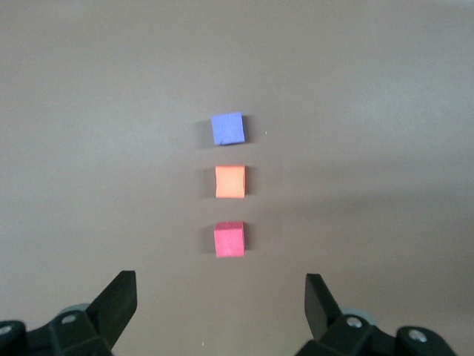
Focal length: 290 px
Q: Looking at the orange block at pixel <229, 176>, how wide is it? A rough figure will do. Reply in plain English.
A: 6 centimetres wide.
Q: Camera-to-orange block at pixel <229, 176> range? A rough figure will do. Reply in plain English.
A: Somewhere near 59 centimetres.
